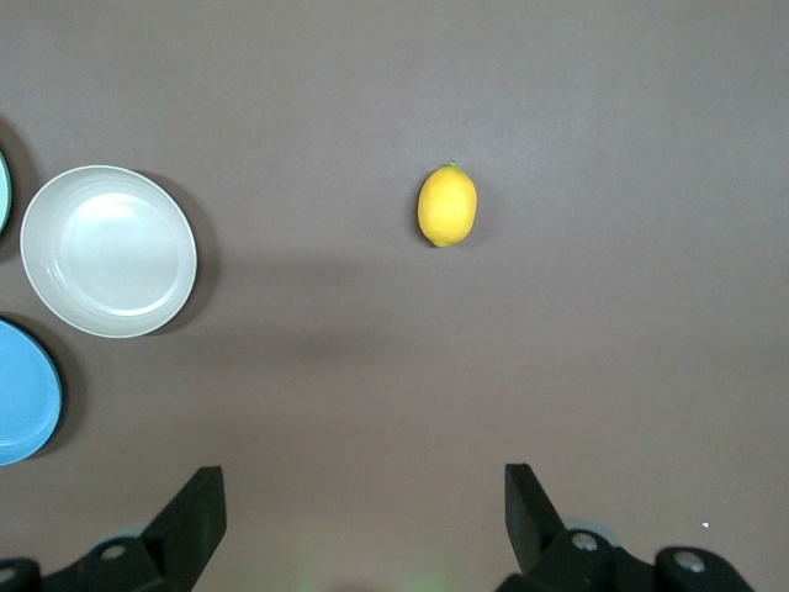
| width (the yellow lemon) | 0.065m. |
| the beige-pink plate located at (x=109, y=249) / the blue plate located at (x=24, y=392) distance | 0.219m. |
| which nearer the blue plate located at (x=24, y=392) vs the yellow lemon | The yellow lemon. |
